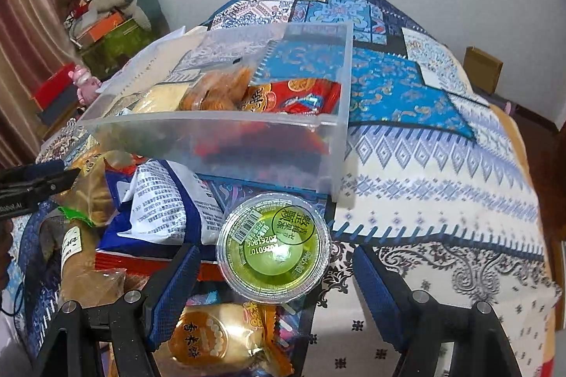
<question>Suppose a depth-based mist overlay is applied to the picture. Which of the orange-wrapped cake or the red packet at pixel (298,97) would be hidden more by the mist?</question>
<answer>the red packet</answer>
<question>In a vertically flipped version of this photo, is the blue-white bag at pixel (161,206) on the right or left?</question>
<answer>left</answer>
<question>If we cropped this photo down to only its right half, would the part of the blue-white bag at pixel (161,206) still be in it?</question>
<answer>no</answer>
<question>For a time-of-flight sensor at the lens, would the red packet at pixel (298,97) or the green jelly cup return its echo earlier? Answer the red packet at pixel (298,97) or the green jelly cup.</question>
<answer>the green jelly cup</answer>
